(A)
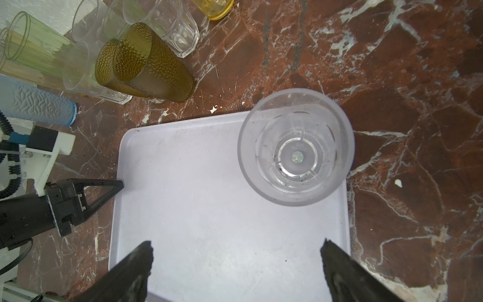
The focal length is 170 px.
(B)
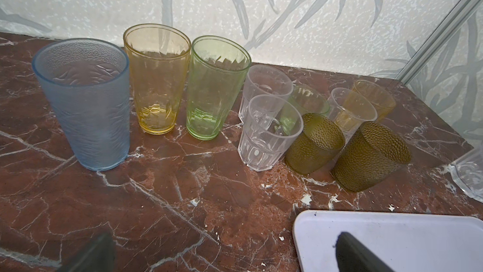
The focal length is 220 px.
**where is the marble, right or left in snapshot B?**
left

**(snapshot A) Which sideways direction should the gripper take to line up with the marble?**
right

